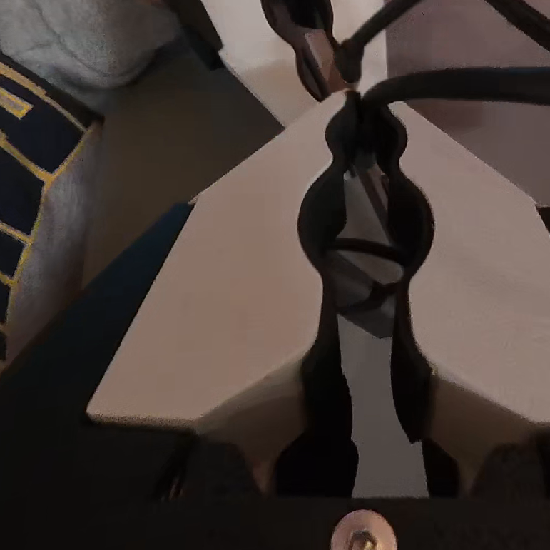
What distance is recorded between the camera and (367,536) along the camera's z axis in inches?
2.30

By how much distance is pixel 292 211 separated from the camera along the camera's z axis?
9.6 centimetres

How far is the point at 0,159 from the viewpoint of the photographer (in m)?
0.300

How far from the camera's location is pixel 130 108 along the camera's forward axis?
34.9 centimetres

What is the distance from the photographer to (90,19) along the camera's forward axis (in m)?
0.321
